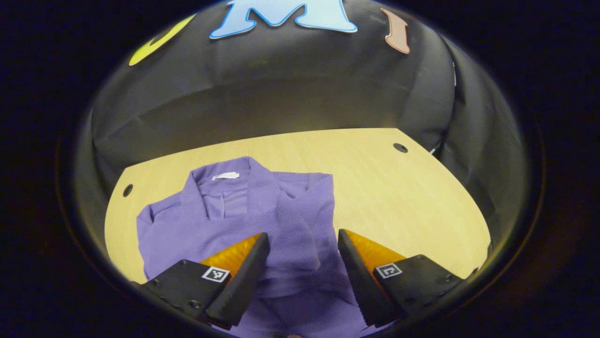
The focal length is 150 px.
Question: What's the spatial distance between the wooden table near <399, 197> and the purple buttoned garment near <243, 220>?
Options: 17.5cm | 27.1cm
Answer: 27.1cm

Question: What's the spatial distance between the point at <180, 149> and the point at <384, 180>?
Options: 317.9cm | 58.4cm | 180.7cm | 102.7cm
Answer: 58.4cm

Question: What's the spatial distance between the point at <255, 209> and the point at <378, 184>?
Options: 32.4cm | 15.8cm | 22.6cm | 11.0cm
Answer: 22.6cm

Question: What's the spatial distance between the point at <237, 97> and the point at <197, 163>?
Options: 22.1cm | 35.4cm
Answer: 22.1cm

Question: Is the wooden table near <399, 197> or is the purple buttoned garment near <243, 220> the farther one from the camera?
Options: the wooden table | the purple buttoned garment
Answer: the wooden table

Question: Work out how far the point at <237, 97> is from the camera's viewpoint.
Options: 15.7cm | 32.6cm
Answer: 32.6cm

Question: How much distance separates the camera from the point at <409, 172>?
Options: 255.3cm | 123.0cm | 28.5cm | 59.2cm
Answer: 28.5cm

